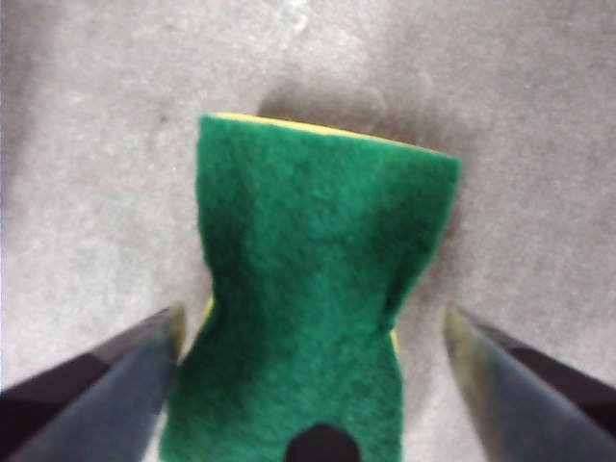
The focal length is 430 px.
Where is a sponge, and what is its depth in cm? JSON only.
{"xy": [318, 290], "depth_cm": 11.2}
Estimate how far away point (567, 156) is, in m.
0.140
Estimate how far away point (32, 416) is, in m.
0.069
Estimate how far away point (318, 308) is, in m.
0.112
